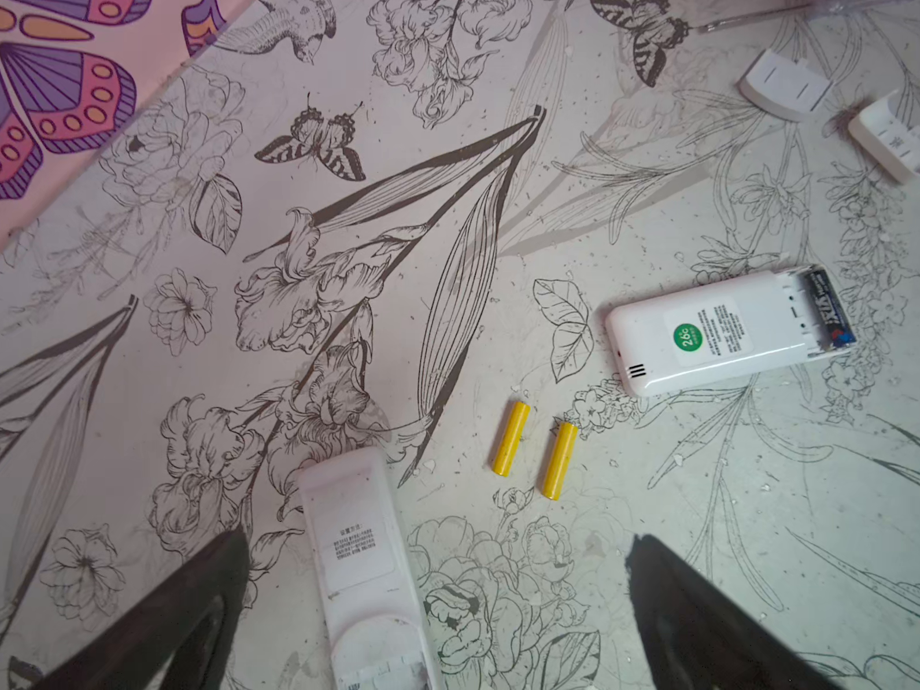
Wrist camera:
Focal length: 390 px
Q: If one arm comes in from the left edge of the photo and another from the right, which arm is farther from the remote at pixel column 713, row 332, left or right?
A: Left
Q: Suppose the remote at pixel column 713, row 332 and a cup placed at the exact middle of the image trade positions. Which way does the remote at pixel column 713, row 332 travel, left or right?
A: Left
